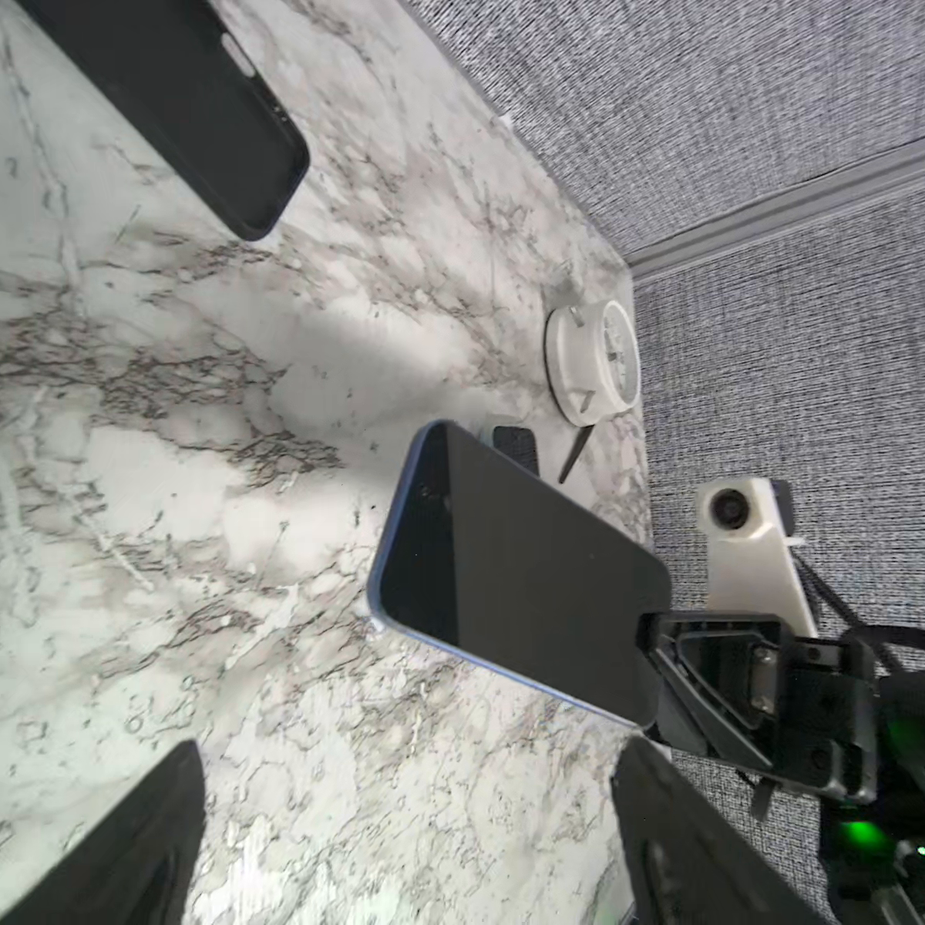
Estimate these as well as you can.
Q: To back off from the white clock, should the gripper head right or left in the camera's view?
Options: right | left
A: left
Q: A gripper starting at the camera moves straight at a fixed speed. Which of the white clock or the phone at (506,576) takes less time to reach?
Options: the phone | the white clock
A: the phone
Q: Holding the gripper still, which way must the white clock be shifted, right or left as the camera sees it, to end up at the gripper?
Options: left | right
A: left
